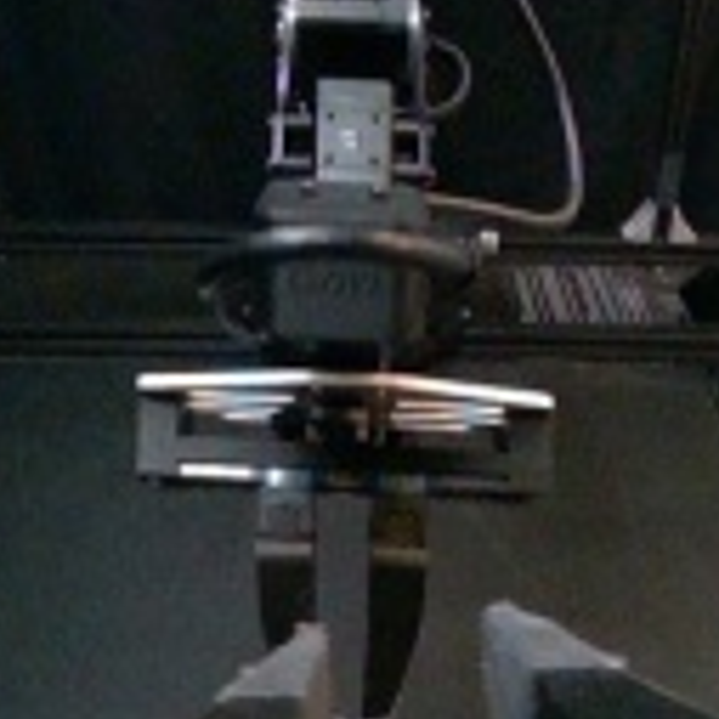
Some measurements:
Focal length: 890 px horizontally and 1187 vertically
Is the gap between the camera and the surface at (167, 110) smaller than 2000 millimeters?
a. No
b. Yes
b

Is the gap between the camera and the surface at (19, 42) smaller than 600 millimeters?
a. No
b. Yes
a

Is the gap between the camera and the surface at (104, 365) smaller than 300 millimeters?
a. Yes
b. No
b

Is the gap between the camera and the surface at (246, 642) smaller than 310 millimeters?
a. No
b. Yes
a

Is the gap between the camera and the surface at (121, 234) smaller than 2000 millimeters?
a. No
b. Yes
b

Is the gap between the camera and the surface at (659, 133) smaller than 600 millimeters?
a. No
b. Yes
a

